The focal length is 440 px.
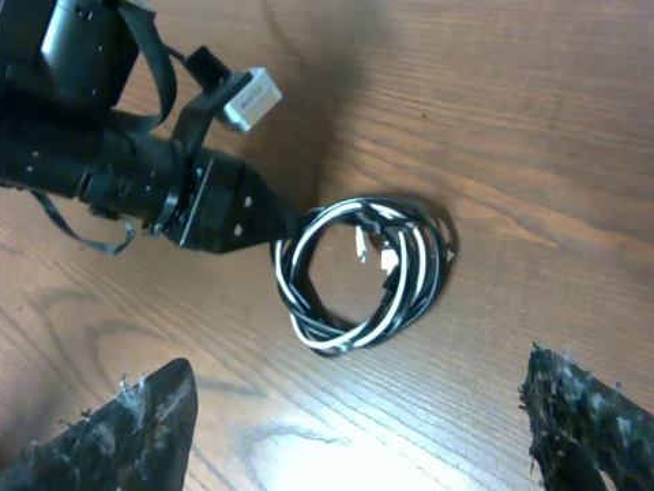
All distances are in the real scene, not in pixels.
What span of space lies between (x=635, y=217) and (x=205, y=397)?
0.355 metres

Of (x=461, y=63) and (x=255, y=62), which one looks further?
(x=255, y=62)

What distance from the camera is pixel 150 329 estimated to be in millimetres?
426

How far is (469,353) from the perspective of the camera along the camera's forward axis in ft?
0.983

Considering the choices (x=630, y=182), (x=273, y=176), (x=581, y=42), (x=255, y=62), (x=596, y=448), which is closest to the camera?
(x=596, y=448)

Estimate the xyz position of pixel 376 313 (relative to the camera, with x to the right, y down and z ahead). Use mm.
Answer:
(36, 49, 318)

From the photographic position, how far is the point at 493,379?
0.289m

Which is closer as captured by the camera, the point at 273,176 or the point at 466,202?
the point at 466,202

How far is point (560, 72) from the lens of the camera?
1.042 feet

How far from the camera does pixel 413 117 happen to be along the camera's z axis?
360 millimetres

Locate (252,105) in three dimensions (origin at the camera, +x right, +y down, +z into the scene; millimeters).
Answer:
(-49, -94, 299)

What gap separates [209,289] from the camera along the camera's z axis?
40.7cm

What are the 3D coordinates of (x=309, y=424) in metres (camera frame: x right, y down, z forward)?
(-0.013, 0.136, 0.337)

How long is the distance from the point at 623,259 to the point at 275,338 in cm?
25.9

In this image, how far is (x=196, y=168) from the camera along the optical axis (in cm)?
29.0

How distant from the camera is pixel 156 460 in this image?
85 mm

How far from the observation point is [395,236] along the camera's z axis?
318 mm

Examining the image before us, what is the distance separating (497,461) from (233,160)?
0.261m

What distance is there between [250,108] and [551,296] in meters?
0.237

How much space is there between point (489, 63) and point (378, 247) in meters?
0.171

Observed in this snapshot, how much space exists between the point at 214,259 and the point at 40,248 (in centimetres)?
25.4

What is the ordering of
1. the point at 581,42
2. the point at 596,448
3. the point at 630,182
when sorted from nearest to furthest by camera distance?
the point at 596,448
the point at 630,182
the point at 581,42
